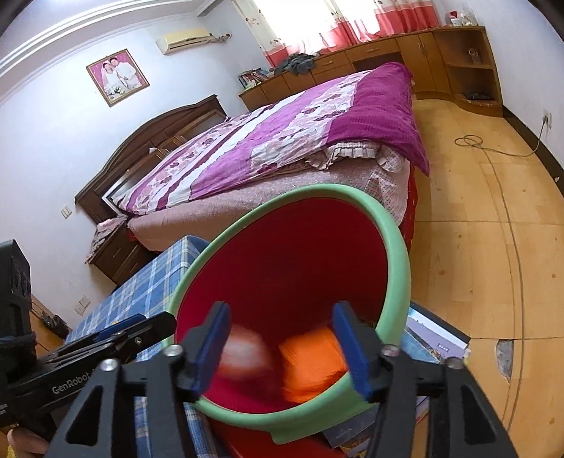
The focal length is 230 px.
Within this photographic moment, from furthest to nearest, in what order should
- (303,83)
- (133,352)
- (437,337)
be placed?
(303,83) → (437,337) → (133,352)

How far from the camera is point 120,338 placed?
106 millimetres

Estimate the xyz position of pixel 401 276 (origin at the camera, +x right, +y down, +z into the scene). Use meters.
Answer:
(0.075, 0.029, 0.131)

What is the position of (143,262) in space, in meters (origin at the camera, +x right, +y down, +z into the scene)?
(-1.140, 0.258, 1.668)

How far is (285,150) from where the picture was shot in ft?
2.105

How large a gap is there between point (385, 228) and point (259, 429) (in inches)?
6.68

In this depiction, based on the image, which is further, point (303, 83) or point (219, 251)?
point (303, 83)

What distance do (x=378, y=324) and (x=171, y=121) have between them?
2762 millimetres

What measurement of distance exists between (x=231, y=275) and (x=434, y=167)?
1.275 meters

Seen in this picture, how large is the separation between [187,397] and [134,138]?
2.527 metres

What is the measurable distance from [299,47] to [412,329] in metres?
3.446

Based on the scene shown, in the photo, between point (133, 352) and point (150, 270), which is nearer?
point (133, 352)

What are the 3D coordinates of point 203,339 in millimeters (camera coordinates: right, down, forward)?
(-32, 44, 82)

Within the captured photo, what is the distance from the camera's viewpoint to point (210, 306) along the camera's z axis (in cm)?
27.5

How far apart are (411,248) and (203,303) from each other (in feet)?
2.644

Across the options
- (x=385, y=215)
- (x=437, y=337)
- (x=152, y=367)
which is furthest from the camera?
(x=437, y=337)

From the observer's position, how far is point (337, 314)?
105mm

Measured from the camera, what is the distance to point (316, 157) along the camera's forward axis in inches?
22.71

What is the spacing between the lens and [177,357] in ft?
0.222

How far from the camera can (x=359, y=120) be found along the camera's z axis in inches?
19.27

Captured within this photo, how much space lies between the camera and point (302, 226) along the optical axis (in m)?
0.285

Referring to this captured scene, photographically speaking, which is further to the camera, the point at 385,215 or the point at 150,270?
the point at 150,270

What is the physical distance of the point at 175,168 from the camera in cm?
178.5
